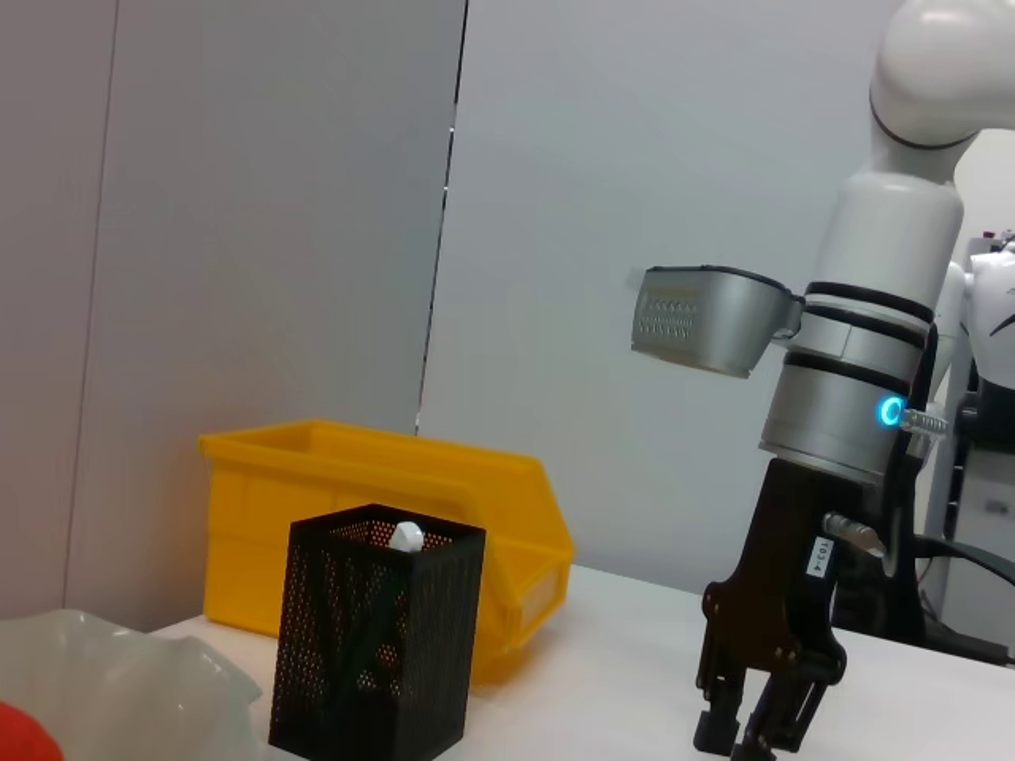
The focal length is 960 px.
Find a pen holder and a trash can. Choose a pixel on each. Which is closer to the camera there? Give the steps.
Pen holder: pixel (375, 649), depth: about 44.1 cm
Trash can: pixel (348, 478), depth: about 56.7 cm
Compare the depths: 44.1 < 56.7
Closer: pen holder
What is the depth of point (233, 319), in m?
0.674
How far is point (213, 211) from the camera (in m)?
0.641
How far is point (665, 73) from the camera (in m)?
0.854
